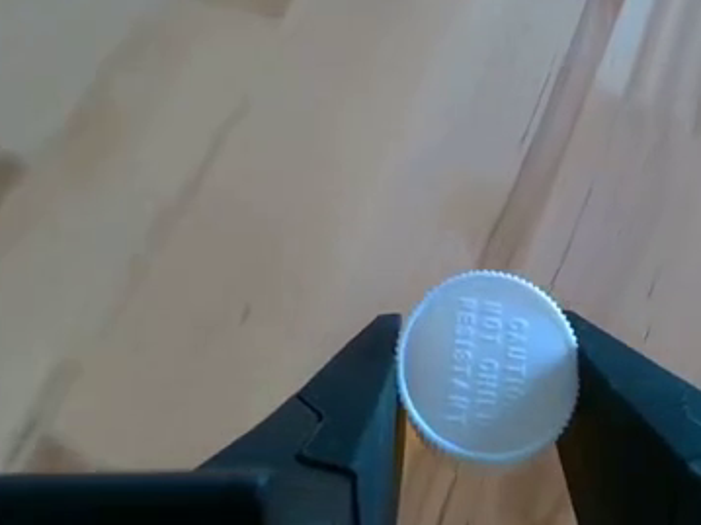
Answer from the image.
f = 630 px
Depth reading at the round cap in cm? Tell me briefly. The scene depth at the round cap is 8.5cm.
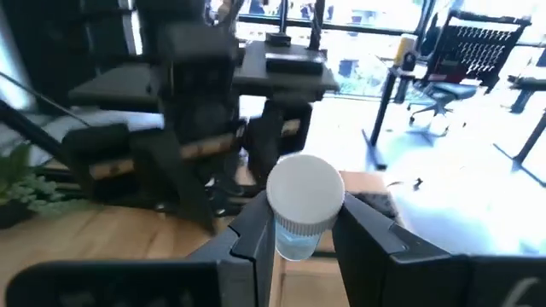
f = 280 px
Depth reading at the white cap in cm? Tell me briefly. The scene depth at the white cap is 8.8cm.
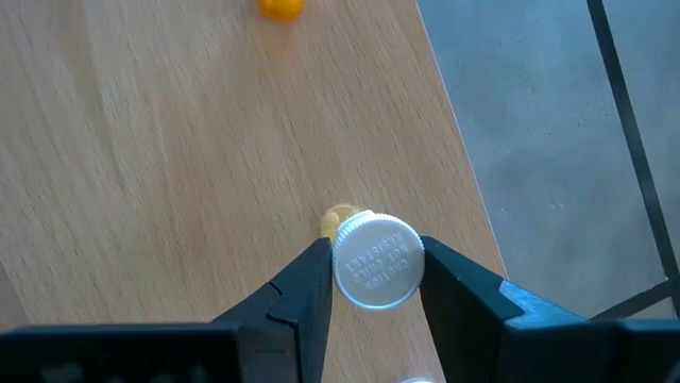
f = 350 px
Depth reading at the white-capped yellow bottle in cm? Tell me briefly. The scene depth at the white-capped yellow bottle is 9.4cm.
